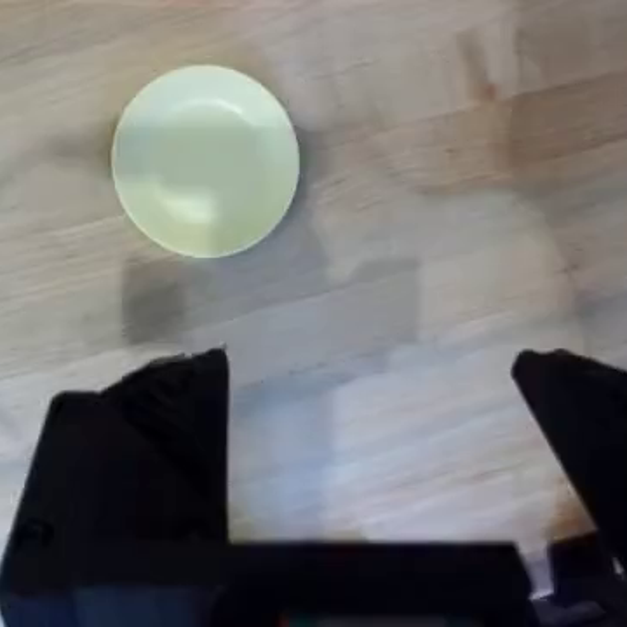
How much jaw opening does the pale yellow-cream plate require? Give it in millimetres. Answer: It's about 116 mm across.
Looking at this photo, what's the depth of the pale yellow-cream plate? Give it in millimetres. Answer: Roughly 392 mm from the viewpoint.
